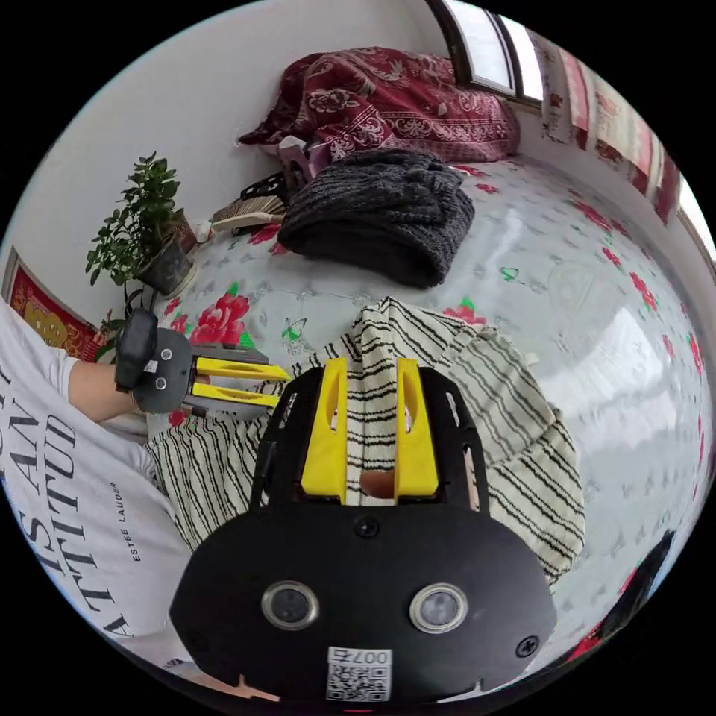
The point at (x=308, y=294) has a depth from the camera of 34.9cm.
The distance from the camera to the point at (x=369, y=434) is 22.8cm.
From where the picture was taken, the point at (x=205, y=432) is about 27.7cm away.
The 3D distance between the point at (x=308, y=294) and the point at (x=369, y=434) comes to 25.6cm.
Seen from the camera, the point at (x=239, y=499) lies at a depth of 22.7cm.
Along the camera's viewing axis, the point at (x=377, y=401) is 24.0cm out.
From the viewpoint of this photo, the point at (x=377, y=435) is 22.5cm away.
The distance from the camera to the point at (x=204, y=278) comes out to 48.9cm.
